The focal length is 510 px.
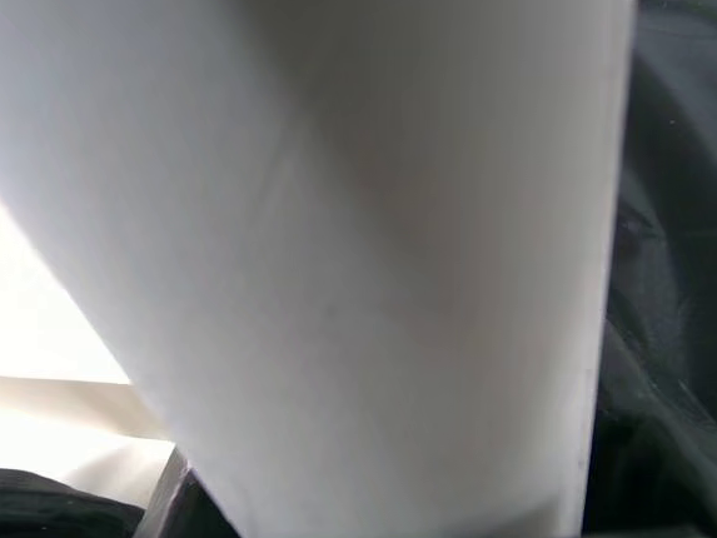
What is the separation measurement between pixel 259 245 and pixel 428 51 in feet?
0.082

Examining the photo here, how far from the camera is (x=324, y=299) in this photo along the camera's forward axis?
5.6 cm

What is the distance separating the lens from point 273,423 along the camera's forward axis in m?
0.065

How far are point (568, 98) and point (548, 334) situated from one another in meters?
0.028

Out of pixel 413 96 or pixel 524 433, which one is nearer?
pixel 413 96

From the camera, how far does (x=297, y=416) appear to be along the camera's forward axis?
0.064 meters

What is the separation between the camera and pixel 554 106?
53 millimetres

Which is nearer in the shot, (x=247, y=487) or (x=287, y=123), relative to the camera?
(x=287, y=123)

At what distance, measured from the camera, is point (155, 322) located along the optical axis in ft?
0.192

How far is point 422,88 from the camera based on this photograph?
0.047 meters

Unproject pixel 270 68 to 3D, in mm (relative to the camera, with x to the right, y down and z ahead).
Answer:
(-8, -18, 45)

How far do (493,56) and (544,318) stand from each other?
1.26 inches

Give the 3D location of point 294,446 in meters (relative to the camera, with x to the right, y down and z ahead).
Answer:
(-0.008, 0.023, 0.066)

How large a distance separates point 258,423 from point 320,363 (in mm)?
13

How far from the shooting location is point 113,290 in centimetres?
5.7

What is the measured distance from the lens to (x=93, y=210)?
0.052m

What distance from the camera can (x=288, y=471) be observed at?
68 mm

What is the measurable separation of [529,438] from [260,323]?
0.040 m

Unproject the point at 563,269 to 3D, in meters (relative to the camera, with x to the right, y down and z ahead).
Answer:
(0.025, 0.000, 0.062)

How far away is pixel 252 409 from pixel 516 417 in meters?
0.034
